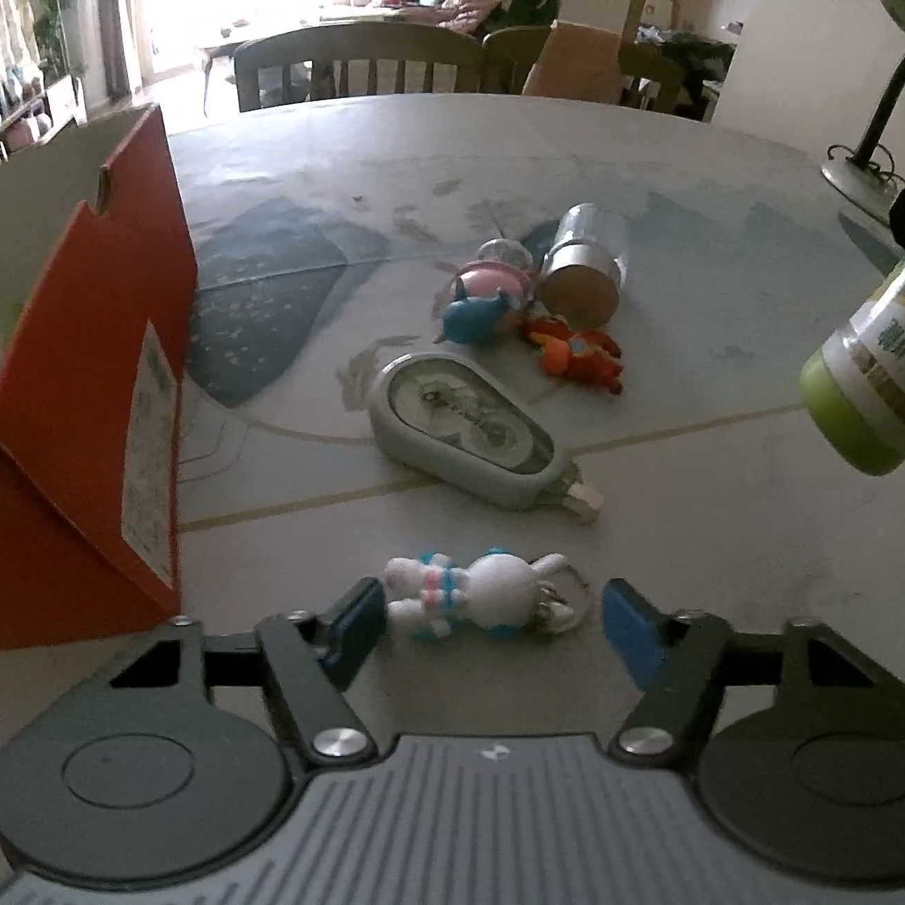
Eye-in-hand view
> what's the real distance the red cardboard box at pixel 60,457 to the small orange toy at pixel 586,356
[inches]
7.9in
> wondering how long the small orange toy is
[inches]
1.9in
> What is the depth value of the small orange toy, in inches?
8.8in
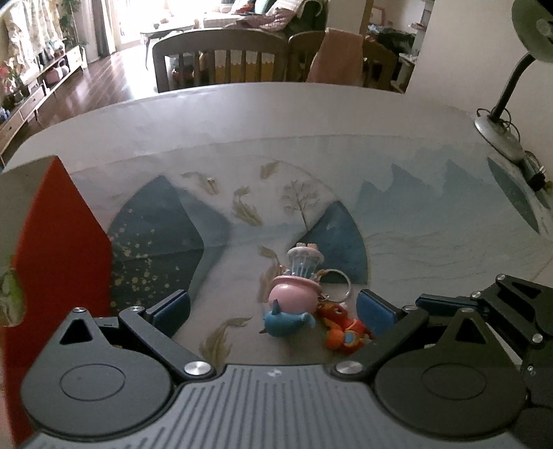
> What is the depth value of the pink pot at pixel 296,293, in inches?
6.6in
